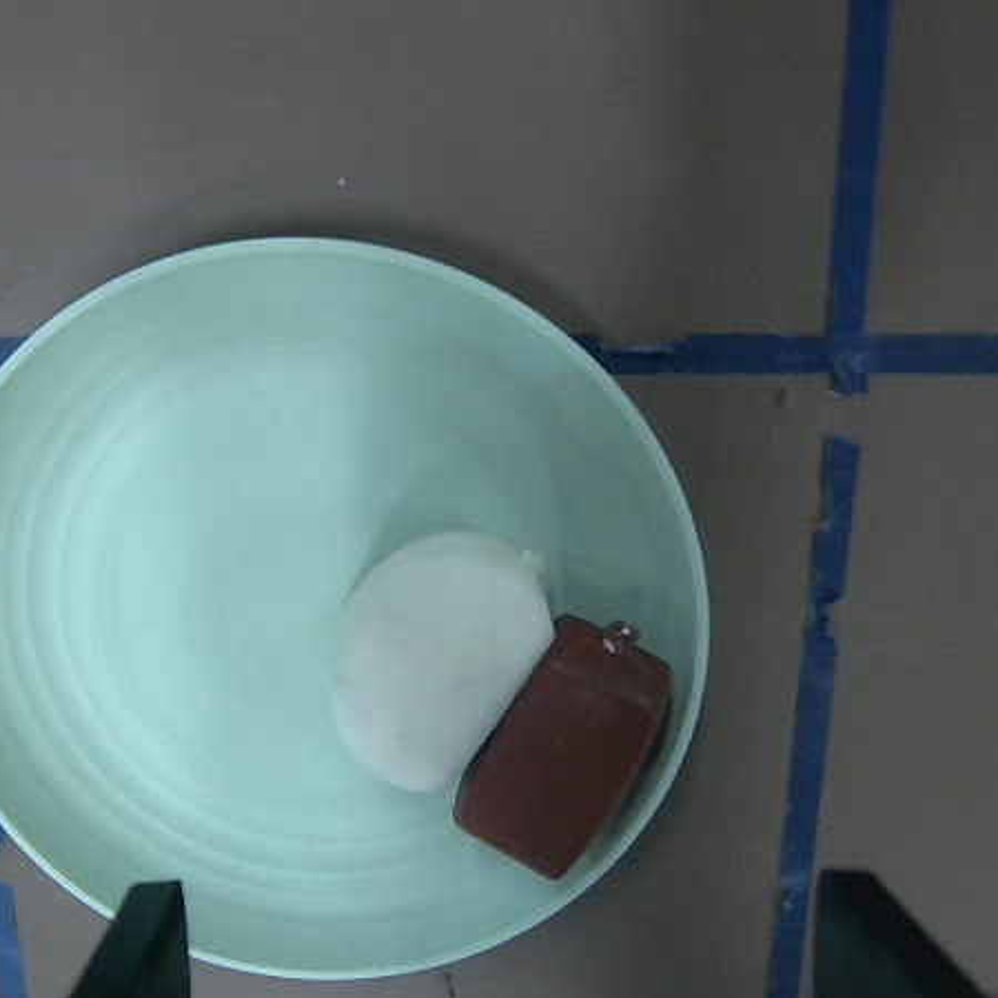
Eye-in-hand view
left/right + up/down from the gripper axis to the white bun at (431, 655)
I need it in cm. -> 0.9cm left; 1.7cm up.
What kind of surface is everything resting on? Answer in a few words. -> A grey-brown surface with blue tape
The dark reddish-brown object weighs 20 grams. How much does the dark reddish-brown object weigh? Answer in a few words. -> 20 grams
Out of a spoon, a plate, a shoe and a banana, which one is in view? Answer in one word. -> Plate
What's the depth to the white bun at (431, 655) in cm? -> 25.5cm.
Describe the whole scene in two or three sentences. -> A round, pale green dish sits on a grey-brown surface marked with strips of blue tape. Inside it, a rounded white object lies next to a dark reddish-brown block-like object with a small metallic piece at one end. Dark gripper fingers show at the bottom corners.
